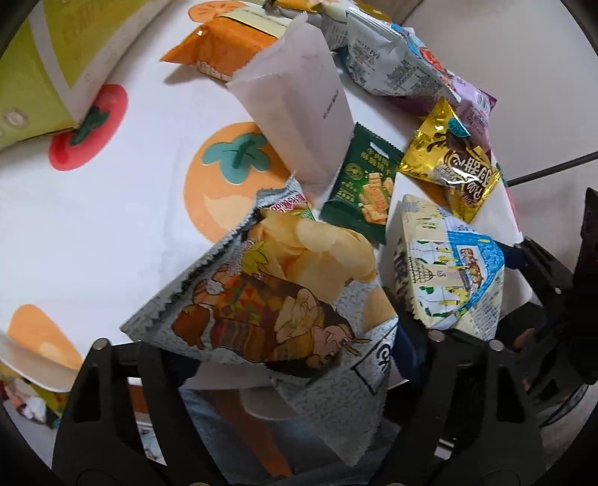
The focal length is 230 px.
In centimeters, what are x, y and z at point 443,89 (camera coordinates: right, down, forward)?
(12.6, -12.2, 14.3)

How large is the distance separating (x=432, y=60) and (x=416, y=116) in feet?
0.268

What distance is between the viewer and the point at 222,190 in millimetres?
137

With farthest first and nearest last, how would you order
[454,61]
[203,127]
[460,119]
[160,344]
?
[454,61], [460,119], [203,127], [160,344]

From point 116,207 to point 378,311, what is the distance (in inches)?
5.99

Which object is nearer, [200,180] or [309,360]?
[309,360]

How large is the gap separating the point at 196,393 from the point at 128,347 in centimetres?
6.2

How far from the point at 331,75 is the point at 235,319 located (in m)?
0.141

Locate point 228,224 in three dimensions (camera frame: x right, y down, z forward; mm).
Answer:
(-42, -4, 134)

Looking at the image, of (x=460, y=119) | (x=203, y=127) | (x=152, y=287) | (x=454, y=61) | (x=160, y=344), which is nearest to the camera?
(x=160, y=344)

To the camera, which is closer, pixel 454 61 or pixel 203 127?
pixel 203 127

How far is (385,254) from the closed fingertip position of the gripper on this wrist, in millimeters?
77

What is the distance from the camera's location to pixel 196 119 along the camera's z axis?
0.463ft

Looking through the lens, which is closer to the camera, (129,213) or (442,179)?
(129,213)

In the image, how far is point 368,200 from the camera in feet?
0.557

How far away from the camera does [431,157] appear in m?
0.186

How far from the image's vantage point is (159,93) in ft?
0.439

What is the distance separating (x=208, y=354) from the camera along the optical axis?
0.202 feet

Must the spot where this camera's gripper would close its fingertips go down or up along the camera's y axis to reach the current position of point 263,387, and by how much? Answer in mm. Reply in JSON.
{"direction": "down", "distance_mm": 59}

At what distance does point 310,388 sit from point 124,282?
114 mm

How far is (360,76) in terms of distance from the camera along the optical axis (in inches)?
7.39

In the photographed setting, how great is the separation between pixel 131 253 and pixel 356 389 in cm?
13.4

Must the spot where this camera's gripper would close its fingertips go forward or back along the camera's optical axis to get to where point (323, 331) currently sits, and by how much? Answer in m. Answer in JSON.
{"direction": "back", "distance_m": 0.058}

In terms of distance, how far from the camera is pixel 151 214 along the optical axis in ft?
0.388

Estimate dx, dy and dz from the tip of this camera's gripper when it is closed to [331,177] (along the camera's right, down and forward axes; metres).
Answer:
(0.023, -0.072, 0.029)

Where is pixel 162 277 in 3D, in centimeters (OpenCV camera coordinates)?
(-7.8, 2.7, 11.3)

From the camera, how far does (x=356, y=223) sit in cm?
16.3
